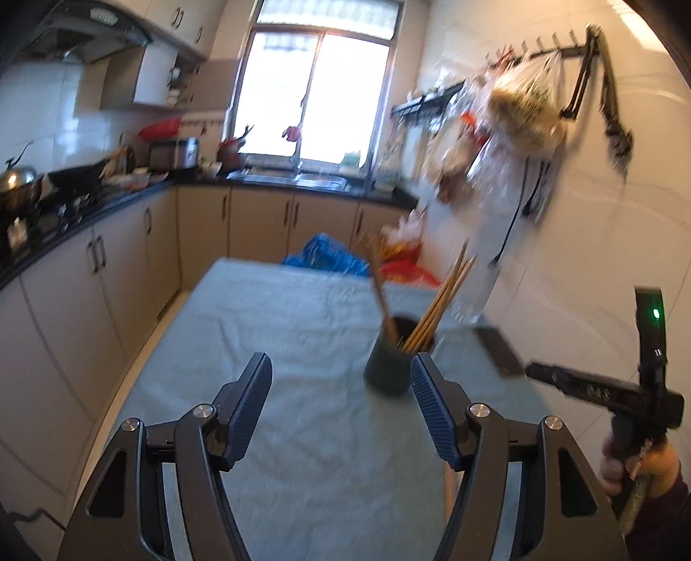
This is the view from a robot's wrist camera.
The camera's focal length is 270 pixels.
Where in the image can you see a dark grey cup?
<388, 367>

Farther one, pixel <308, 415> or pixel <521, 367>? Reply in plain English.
pixel <521, 367>

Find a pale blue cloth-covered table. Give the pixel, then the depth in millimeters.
<275, 319>, 475 mm

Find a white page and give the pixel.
This image doesn't seem to have a white page in it.

